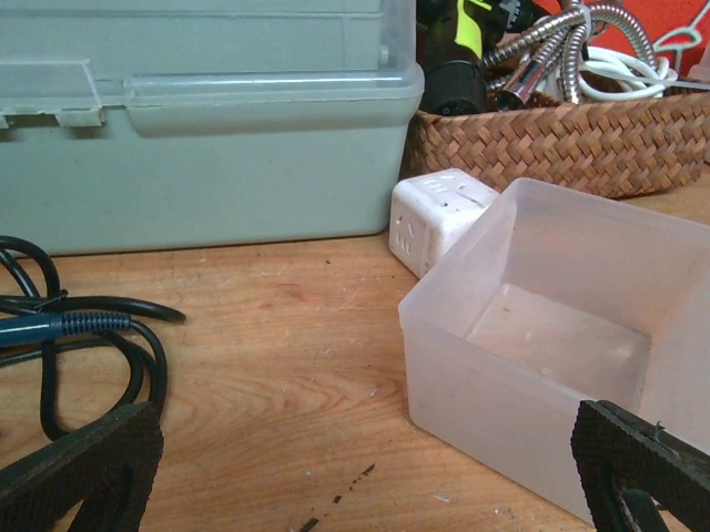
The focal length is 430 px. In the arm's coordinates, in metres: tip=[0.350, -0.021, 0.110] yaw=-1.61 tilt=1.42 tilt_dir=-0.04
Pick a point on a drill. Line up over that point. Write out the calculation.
Drill: pixel (464, 28)
Going straight down, the gripper lands: below the image
Gap right in the image ≈ 0.075 m
Gap up in the image ≈ 0.317 m
Image right, in the arm's axes = (cos(yaw), sin(yaw)) = (cos(-1.61), sin(-1.61)) = (-0.039, -0.999)
Image up, in the arm's axes = (-sin(yaw), cos(yaw)) = (0.999, -0.039)
Move = gap right × image right + gap up × image up = 0.075 × (-0.039, -0.999) + 0.317 × (0.999, -0.039) = (0.314, -0.087) m
Goal = tip + move = (0.350, -0.021) + (0.314, -0.087) = (0.664, -0.108) m
Length of the move = √(0.314² + (-0.087)²) = 0.326 m
Already lined up (within 0.02 m)? 0.326 ≥ 0.02, so no
